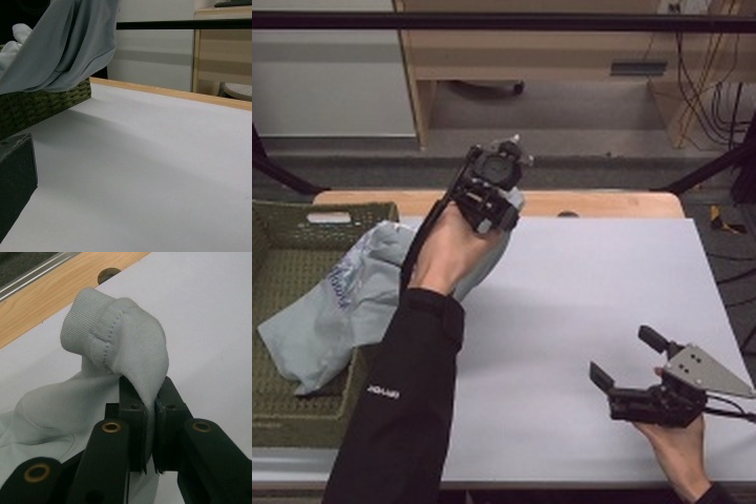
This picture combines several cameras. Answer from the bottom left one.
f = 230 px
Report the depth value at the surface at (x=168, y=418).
about 3.2 in
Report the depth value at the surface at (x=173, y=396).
about 3.6 in
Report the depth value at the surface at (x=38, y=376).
about 13.4 in
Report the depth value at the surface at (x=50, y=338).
about 14.1 in
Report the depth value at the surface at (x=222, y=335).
about 13.8 in
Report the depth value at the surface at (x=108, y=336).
about 3.9 in
